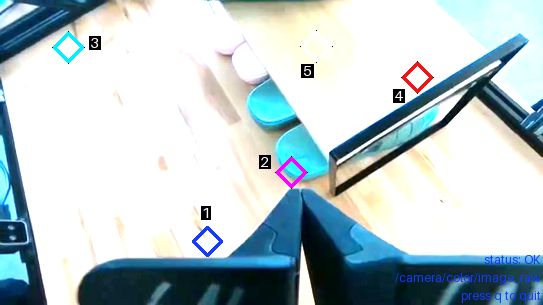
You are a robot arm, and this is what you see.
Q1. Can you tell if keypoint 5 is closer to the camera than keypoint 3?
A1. yes

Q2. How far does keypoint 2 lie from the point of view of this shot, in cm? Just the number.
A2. 39.7

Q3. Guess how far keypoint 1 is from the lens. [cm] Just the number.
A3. 41.1

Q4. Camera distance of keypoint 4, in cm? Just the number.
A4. 27.9

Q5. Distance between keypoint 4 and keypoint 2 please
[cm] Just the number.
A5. 19.9

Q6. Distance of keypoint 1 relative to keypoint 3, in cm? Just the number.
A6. 54.6

